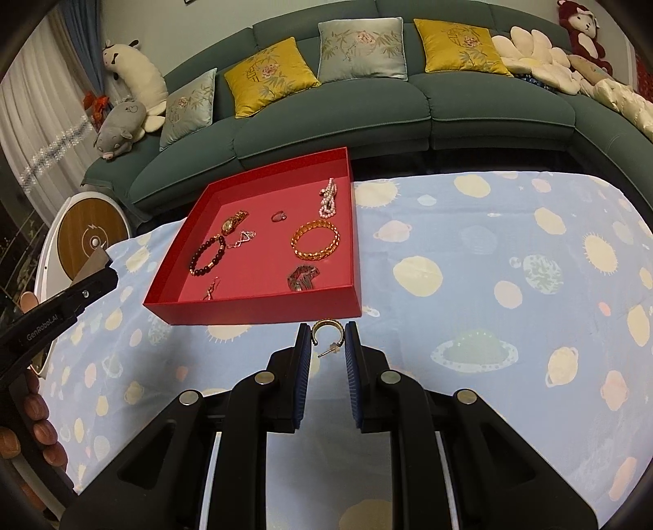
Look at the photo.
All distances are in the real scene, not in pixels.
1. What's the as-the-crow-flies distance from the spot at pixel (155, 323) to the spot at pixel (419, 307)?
322 mm.
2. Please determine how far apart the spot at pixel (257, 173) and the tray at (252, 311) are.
241 mm.
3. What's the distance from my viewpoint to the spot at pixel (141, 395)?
206 mm.
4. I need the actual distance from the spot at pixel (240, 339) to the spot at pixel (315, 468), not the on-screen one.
140 mm.
